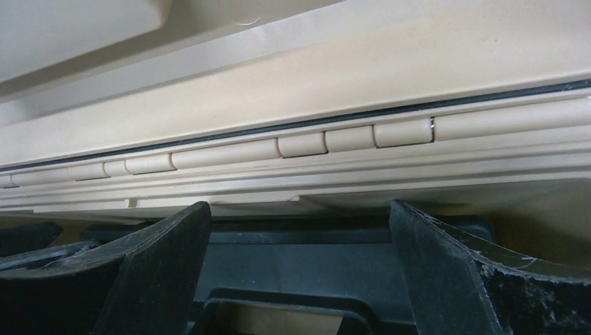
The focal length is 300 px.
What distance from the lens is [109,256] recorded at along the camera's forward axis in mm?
85

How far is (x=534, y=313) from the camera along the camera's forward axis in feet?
0.197

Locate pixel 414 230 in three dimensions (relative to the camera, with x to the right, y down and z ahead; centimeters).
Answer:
(4.5, 2.3, 12.0)

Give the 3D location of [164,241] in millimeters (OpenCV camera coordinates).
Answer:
(-48, 24, 104)

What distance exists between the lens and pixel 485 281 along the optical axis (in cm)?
7.6

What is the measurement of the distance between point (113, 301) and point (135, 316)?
1.3 cm

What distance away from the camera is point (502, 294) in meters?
0.069

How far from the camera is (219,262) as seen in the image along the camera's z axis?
0.827 feet

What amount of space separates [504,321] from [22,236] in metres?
0.300

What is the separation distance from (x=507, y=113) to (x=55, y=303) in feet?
0.434

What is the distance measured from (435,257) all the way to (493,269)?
0.031 metres

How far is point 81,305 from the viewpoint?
67 mm

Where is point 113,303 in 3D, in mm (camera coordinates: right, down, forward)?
(-49, 34, 79)

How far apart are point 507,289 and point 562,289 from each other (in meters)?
0.014

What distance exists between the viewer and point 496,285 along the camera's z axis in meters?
0.071

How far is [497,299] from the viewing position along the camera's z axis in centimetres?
7.1

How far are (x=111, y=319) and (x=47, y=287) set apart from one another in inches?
0.98

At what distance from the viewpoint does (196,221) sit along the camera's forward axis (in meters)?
0.128
